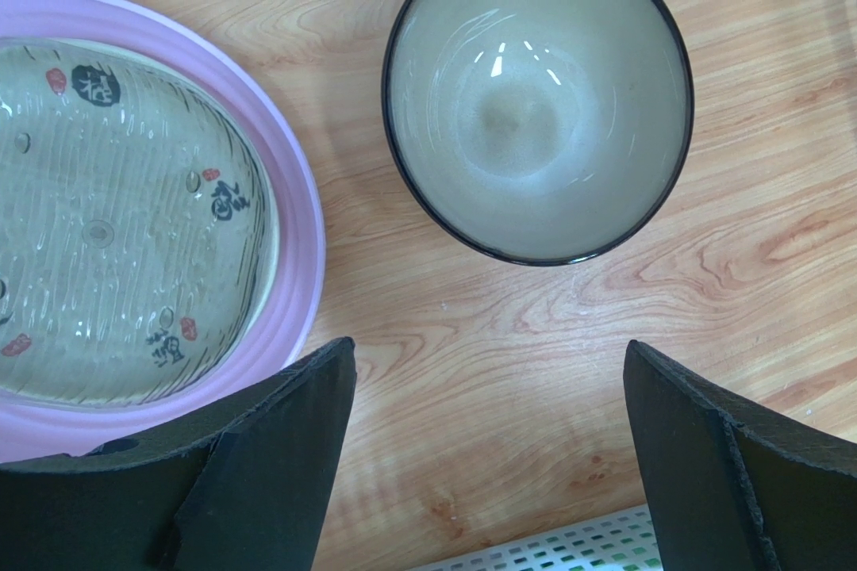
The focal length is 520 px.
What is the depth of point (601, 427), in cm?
29.8
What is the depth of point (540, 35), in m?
0.24
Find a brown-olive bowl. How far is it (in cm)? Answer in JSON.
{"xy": [537, 119], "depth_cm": 25.9}
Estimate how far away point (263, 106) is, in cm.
21.7
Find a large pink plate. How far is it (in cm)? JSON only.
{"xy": [297, 238], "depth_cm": 23.1}
